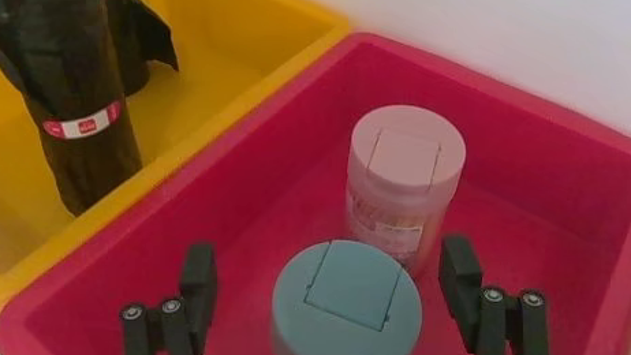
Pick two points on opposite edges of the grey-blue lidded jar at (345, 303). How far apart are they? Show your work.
Physical span ≈ 4.8 cm
Opposite edges: (272, 303), (419, 303)
Span in the image = 419 - 272 = 147 px
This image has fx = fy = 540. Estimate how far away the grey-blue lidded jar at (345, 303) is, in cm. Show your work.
Depth = focal length × physical span / span in the image = 540 × 4.8 / 147 = 17.6 cm
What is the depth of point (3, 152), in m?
0.328
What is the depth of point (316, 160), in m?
0.328
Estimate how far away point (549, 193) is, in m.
0.289
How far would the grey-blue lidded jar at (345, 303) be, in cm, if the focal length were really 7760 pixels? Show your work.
Depth = focal length × physical span / span in the image = 7760 × 4.8 / 147 = 253.4 cm
